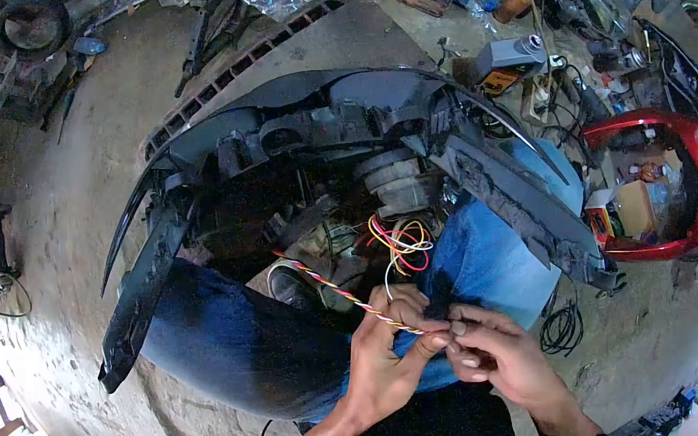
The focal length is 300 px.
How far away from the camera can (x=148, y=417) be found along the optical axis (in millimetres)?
719

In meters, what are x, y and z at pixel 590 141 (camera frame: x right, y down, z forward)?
(0.668, -0.235, 0.609)

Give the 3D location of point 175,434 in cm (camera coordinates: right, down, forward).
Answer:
(-63.0, 74.5, 71.4)

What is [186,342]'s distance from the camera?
26.1 centimetres

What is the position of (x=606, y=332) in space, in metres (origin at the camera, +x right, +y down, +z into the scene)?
(0.882, 0.359, 0.673)

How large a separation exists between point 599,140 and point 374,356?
881 mm

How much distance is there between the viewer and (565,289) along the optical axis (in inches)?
25.95

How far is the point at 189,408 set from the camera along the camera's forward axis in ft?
2.311

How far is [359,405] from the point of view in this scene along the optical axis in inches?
9.75

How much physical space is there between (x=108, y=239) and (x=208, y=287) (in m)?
0.657

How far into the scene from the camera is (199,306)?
10.96 inches

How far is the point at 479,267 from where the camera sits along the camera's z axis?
278mm

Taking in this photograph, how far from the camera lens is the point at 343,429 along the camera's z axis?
0.257 metres

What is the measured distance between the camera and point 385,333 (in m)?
0.245

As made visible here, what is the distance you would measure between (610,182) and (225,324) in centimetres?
101.4
